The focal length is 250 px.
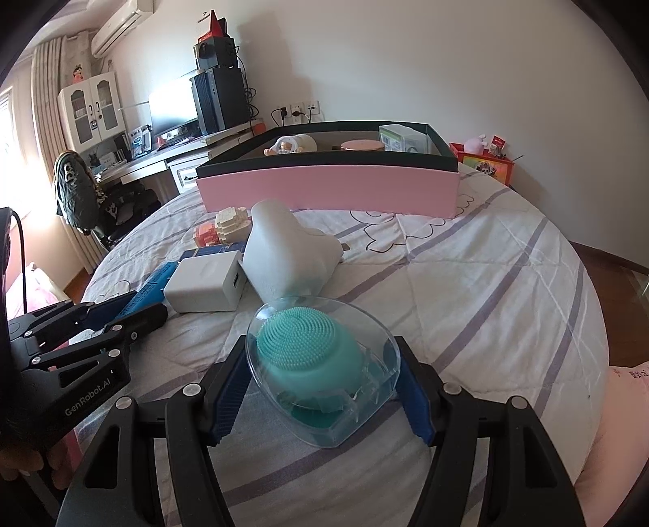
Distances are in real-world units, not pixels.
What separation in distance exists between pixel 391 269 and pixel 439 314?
4.7cm

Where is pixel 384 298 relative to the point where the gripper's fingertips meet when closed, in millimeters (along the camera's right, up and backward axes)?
(38, 24, -16)

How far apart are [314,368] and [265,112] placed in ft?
5.25

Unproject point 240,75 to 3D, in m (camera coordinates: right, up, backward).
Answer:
(-0.457, 1.163, -1.032)

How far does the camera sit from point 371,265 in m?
0.17

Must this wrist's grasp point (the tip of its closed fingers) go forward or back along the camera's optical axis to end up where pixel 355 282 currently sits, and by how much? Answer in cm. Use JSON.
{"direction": "forward", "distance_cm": 3.0}

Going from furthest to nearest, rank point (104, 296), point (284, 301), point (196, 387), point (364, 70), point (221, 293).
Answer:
point (364, 70) > point (104, 296) > point (221, 293) > point (284, 301) > point (196, 387)

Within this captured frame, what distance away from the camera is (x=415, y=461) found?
0.07 metres

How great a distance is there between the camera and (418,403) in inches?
2.82

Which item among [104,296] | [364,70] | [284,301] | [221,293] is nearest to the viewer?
[284,301]

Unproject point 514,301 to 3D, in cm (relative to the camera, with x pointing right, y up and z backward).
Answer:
(12.5, -1.5, -12.4)

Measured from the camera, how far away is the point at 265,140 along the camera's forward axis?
1.259ft

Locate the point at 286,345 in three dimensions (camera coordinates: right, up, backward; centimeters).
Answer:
(-1.3, -2.6, -9.4)

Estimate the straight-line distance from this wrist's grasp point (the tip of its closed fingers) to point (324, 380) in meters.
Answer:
0.04

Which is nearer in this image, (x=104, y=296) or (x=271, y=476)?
(x=271, y=476)

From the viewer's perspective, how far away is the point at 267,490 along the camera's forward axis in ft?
0.23

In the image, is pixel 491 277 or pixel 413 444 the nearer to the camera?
pixel 413 444

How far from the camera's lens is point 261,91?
116.5cm

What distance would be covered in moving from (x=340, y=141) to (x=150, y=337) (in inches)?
16.13

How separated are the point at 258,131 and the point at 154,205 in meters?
0.96

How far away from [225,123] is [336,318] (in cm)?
135.2

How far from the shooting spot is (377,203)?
0.729 ft

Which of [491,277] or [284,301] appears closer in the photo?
[284,301]

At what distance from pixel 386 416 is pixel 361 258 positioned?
11.1 cm

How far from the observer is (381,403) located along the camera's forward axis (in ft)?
0.29

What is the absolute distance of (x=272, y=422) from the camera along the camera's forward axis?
96mm

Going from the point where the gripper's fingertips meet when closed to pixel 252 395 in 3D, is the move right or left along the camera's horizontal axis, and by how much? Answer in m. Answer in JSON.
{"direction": "left", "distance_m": 0.033}
